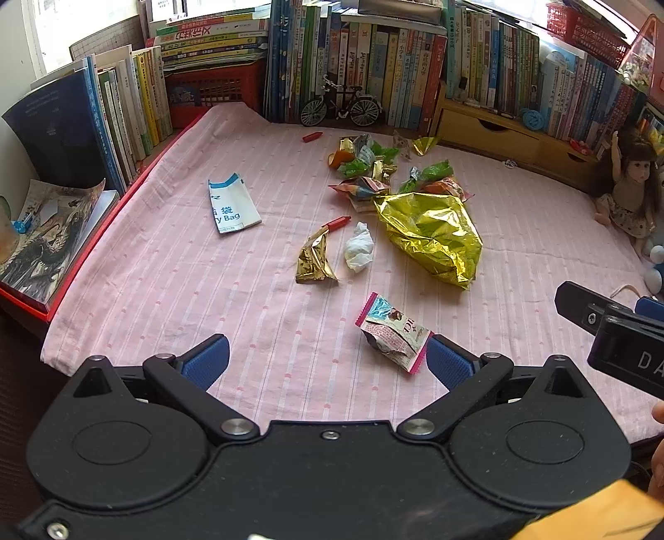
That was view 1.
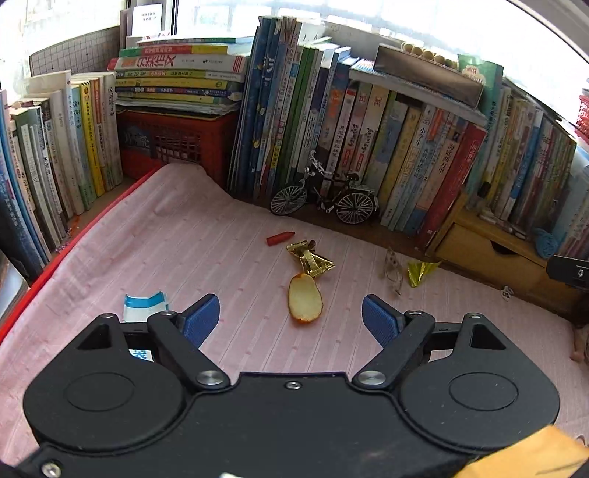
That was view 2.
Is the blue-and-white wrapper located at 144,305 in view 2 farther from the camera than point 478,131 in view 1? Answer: no
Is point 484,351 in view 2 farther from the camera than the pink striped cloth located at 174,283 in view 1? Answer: no
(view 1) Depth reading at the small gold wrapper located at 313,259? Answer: 14.2 inches
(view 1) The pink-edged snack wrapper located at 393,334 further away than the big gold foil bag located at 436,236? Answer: no
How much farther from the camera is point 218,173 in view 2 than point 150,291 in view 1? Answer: 3.8 inches
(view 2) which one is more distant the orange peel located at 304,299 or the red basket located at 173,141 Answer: the red basket
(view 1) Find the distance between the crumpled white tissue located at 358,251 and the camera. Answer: 14.5 inches
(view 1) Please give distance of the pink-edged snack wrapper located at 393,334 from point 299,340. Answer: 3.9 inches
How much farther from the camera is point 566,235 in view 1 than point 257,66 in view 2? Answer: 5.3 inches
